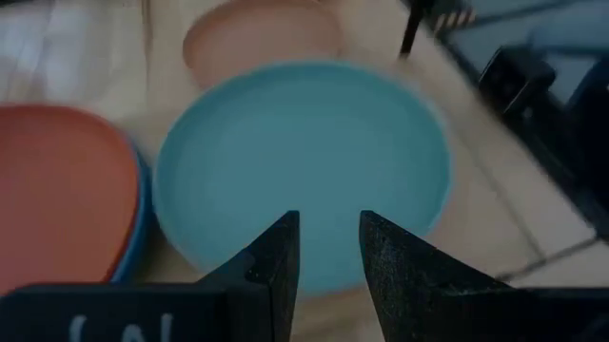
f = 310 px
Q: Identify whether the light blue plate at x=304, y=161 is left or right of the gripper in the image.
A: Left.
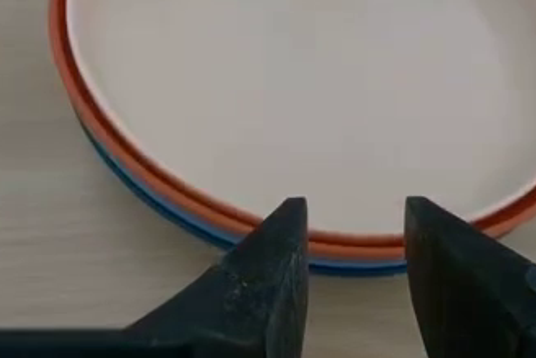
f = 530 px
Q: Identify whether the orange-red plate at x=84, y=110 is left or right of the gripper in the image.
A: Left.
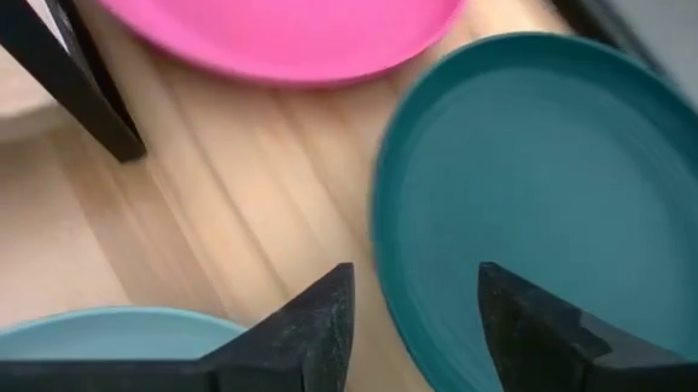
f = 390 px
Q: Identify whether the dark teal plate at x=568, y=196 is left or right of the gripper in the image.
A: Right.
